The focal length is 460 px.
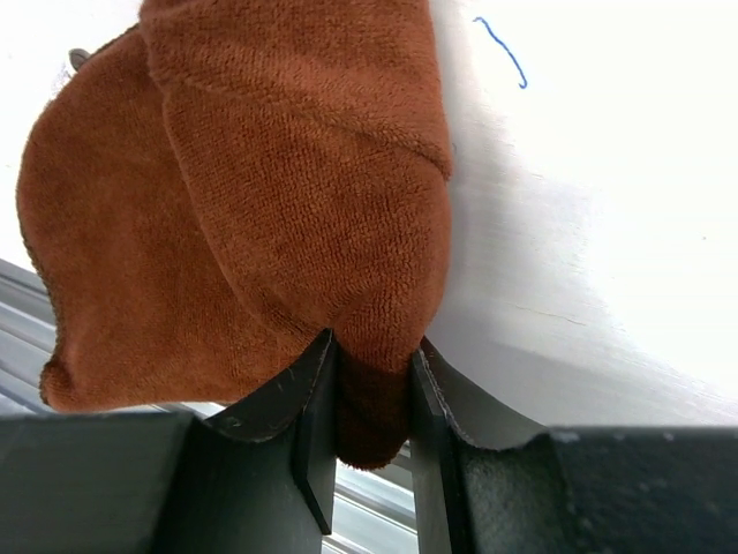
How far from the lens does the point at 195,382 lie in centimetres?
16.8

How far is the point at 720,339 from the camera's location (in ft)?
0.407

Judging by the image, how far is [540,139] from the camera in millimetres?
129

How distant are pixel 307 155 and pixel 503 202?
6.0 centimetres

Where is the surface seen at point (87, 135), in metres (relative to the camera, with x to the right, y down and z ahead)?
(-0.101, -0.052, 0.156)

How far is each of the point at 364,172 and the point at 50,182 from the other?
0.123m

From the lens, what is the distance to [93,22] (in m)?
0.181

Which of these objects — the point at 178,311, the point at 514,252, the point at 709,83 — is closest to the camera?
the point at 709,83

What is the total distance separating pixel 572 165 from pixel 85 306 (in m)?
0.178

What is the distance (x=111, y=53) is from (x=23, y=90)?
0.101m

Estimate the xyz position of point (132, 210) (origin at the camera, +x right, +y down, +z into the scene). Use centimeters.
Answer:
(-8.9, -2.7, 16.2)

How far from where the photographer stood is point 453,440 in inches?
2.54

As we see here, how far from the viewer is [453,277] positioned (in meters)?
0.150

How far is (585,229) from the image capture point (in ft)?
0.427

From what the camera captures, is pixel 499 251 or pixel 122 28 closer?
pixel 499 251

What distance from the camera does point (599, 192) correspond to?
0.126 m

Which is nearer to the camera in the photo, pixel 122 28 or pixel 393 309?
pixel 393 309
